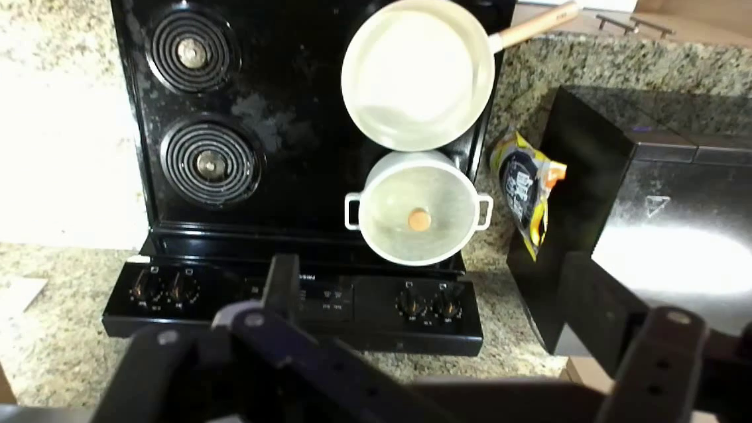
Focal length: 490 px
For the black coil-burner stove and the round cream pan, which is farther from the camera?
The black coil-burner stove.
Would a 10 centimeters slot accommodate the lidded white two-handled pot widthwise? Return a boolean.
False
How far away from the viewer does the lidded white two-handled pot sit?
About 102 centimeters.
